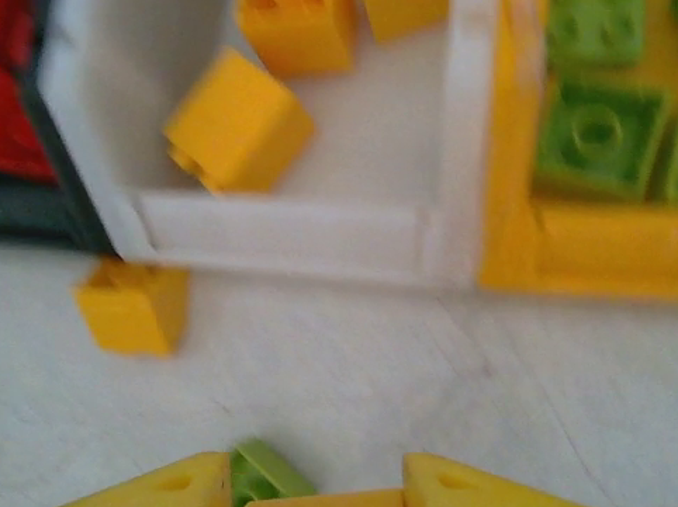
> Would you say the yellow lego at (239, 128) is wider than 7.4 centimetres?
No.
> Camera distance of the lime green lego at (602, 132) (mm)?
166 millimetres, roughly.
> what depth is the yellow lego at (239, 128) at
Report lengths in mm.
Close to 186 millimetres.
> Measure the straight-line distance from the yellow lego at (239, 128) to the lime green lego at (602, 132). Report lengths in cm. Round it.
approx 11 centimetres
